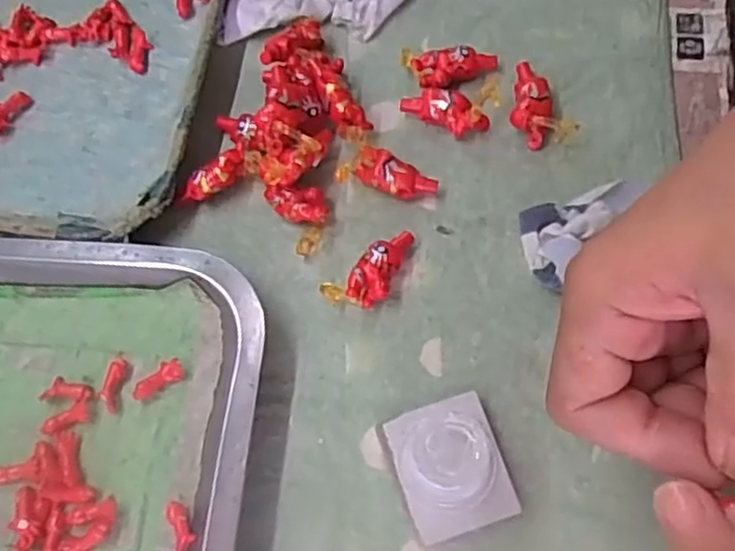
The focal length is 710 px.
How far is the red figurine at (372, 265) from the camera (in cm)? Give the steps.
Opposite edges: (332, 301), (414, 235)
True size ≈ 4.7 cm
Apparent size = √((414 − 332)² + (301 − 235)²) = 105 px
Depth = focal length × true size ÷ apparent size = 710 × 4.7 ÷ 105 = 31.8 cm
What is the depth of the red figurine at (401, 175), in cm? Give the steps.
Opposite edges: (355, 158), (438, 192)
True size ≈ 4.2 cm
Apparent size = √((438 − 355)² + (192 − 158)²) = 90 px
Depth = focal length × true size ÷ apparent size = 710 × 4.2 ÷ 90 = 33.1 cm
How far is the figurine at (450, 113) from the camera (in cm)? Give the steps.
Opposite edges: (415, 96), (487, 130)
True size ≈ 3.8 cm
Apparent size = √((487 − 415)² + (130 − 96)²) = 80 px
Depth = focal length × true size ÷ apparent size = 710 × 3.8 ÷ 80 = 33.7 cm
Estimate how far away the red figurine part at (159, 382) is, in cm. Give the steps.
Opposite edges: (133, 394), (182, 364)
True size ≈ 2.5 cm
Apparent size = √((182 − 133)² + (394 − 364)²) = 57 px
Depth = focal length × true size ÷ apparent size = 710 × 2.5 ÷ 57 = 31.1 cm
